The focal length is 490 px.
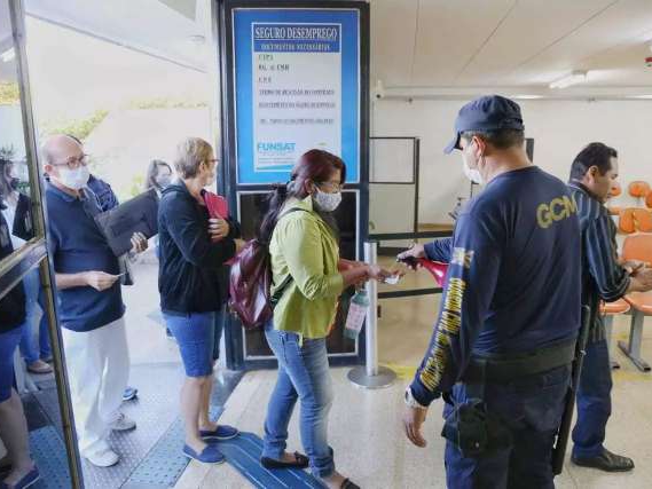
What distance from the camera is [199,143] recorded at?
218 centimetres

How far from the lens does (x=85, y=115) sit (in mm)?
7643

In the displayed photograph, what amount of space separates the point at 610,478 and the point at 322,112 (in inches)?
97.6

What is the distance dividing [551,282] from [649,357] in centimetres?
292

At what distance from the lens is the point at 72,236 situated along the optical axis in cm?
216

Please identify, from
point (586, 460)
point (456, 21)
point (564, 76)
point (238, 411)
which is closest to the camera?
point (586, 460)

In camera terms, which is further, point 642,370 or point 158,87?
point 158,87

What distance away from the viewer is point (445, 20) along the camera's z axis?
13.9 ft

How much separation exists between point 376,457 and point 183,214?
4.87 feet

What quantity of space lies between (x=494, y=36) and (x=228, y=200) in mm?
3428

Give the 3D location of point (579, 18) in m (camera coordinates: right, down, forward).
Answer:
(2.23, -1.99, 4.28)

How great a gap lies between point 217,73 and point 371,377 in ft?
7.11

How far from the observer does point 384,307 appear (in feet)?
15.7

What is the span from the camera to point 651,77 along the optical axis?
25.4 feet

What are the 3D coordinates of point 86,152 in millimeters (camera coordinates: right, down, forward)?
(-1132, -433, 2325)

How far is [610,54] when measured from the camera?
232 inches

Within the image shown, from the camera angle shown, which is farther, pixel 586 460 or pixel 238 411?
pixel 238 411

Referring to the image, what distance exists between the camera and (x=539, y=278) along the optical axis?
1292mm

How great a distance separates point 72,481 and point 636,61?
24.7ft

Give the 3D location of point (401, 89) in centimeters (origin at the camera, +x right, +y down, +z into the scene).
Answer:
(140, -286, 901)

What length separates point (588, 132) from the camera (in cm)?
904

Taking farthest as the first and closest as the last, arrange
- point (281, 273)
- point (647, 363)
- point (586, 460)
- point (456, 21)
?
point (456, 21), point (647, 363), point (586, 460), point (281, 273)
